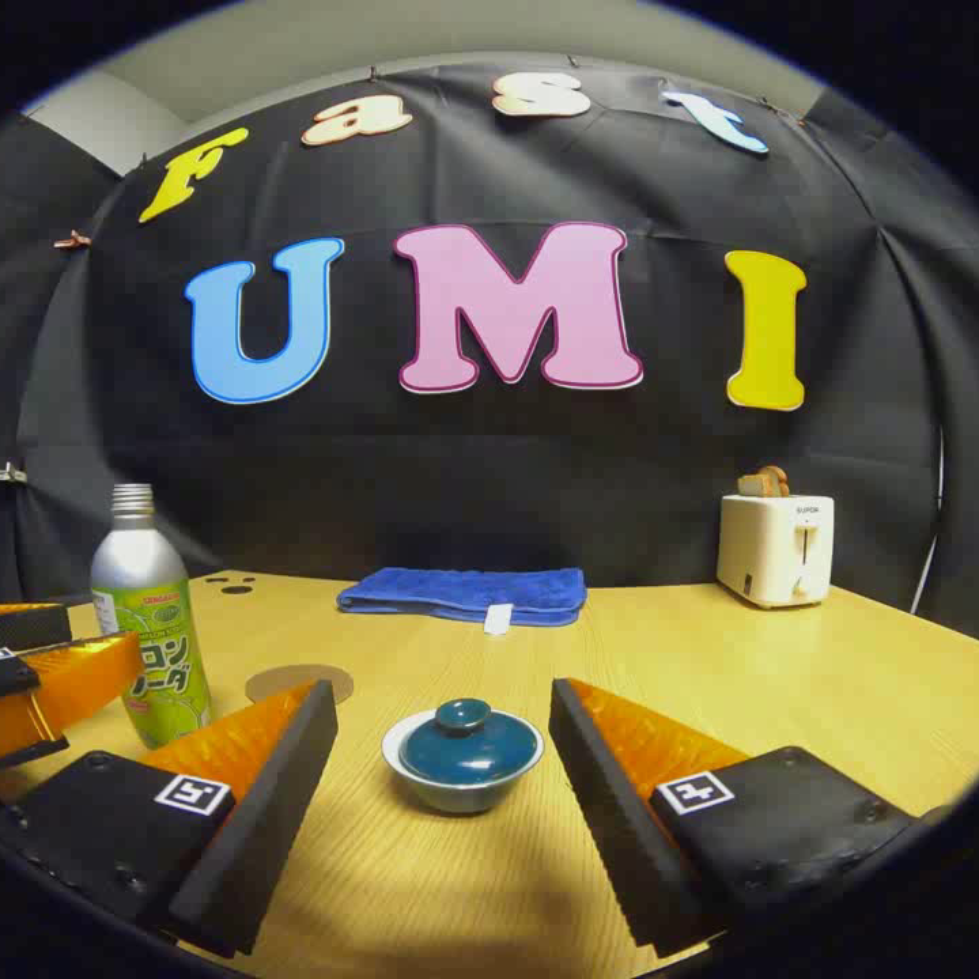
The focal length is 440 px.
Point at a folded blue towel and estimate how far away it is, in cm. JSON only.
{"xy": [464, 594], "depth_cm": 64.8}
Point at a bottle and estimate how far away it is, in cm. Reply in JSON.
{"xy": [148, 637], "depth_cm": 19.2}
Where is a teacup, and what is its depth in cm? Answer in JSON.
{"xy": [462, 759], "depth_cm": 16.9}
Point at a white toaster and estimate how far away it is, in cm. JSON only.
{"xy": [775, 545], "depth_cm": 46.1}
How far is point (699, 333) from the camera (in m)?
0.570
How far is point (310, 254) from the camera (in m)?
0.642
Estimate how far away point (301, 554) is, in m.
0.813
